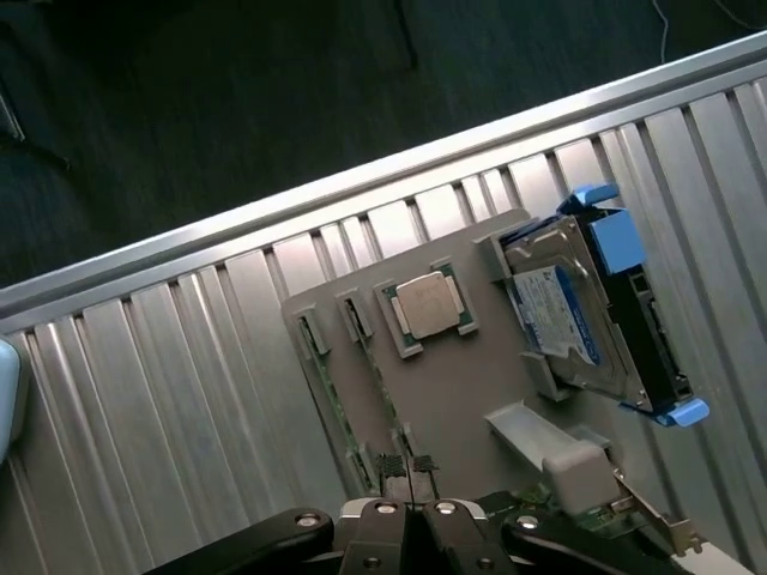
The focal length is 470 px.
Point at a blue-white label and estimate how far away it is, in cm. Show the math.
Position in the image: (553, 320)
Edge pixels: (532, 271), (567, 356)
Span in the image = √((567 - 532)² + (356 - 271)²) = 92 px
True span ≈ 5.7 cm
Depth = focal length · true span / span in the image = 470 · 5.7 / 92 = 29.1 cm
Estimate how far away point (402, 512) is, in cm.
10.5
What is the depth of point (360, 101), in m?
1.276
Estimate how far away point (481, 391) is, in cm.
36.7
